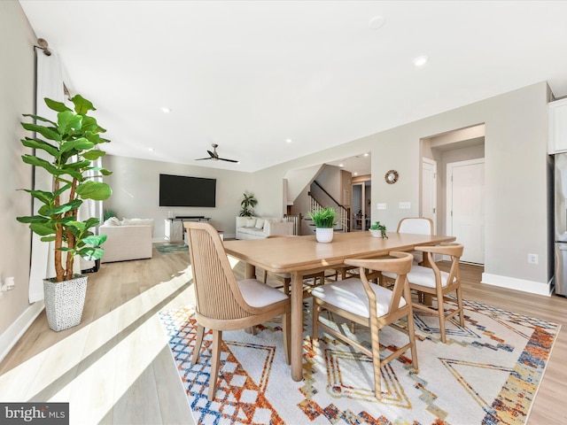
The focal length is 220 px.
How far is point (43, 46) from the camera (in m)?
2.090
